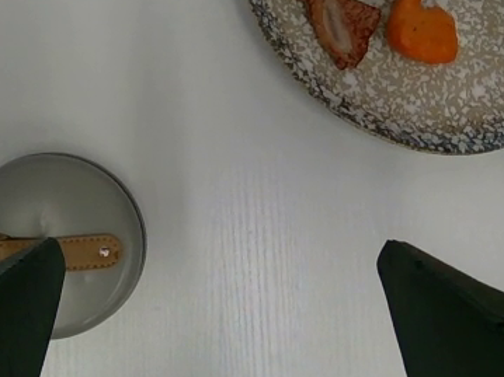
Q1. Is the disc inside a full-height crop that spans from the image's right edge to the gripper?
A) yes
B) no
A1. B)

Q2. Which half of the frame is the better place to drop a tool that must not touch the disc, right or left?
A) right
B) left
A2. A)

